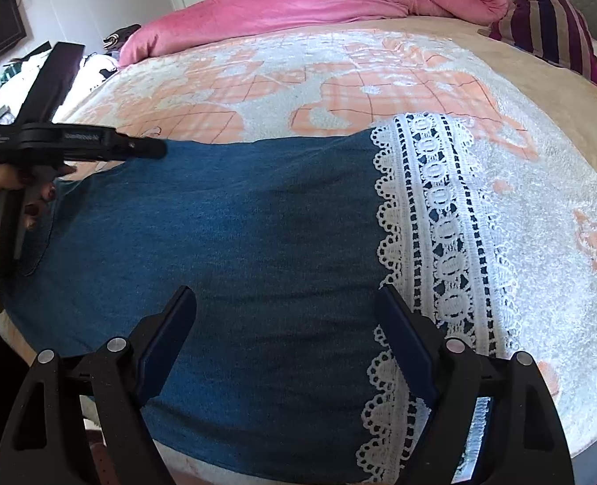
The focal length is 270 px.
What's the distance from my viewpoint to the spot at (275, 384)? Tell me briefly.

Roughly 10.4 cm from the viewpoint.

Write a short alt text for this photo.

A gripper's-eye view of dark blue fabric with white lace trim, with another black gripper at the left.

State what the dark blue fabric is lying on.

a peach-and-white blanket

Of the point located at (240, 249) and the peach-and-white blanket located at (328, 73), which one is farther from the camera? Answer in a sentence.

That's the peach-and-white blanket.

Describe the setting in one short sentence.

It looks like a bedroom, with a patterned blanket spread over a bed.

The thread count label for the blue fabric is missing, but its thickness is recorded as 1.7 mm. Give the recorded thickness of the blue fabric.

1.7 mm

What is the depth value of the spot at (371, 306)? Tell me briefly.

About 11.3 cm.

